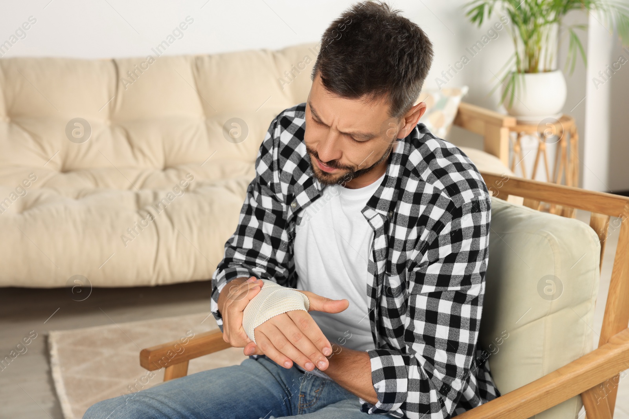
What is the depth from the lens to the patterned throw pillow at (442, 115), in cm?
293.8
